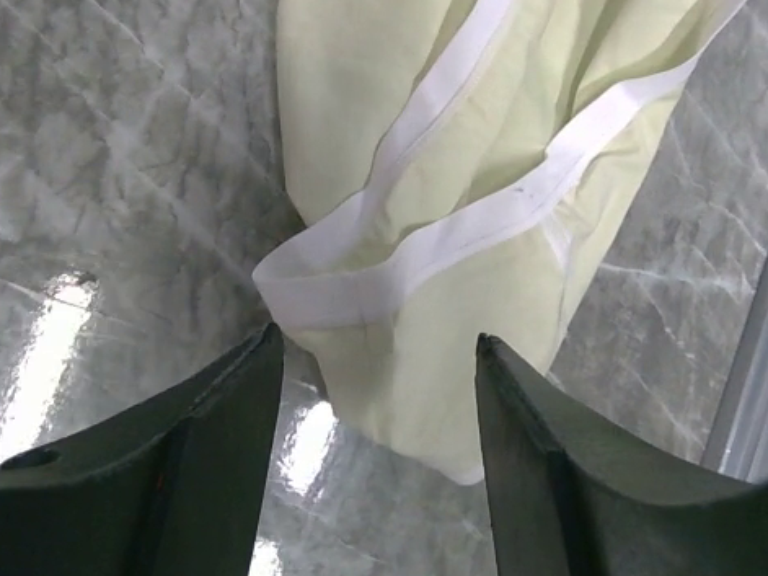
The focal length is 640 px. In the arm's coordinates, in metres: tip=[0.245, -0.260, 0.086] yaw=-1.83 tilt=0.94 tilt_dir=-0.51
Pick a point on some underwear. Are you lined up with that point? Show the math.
Underwear: pixel (441, 119)
Spot straight below the gripper: (331, 329)
Offset right in the image: about 0.035 m
Offset up in the image: about 0.068 m
Image right, in the arm's axes = (cos(yaw), sin(yaw)) = (cos(-1.83), sin(-1.83)) = (-0.256, -0.967)
Image up, in the arm's axes = (-sin(yaw), cos(yaw)) = (0.967, -0.256)
Move = offset right * image right + offset up * image up = 0.035 * (-0.256, -0.967) + 0.068 * (0.967, -0.256) = (0.057, -0.051) m
New position = tip + move = (0.245, -0.260) + (0.057, -0.051) = (0.302, -0.311) m
Distance to move = sqrt(0.057^2 + (-0.051)^2) = 0.076 m
Lined up (within 0.02 m)? 0.076 >= 0.02, so no
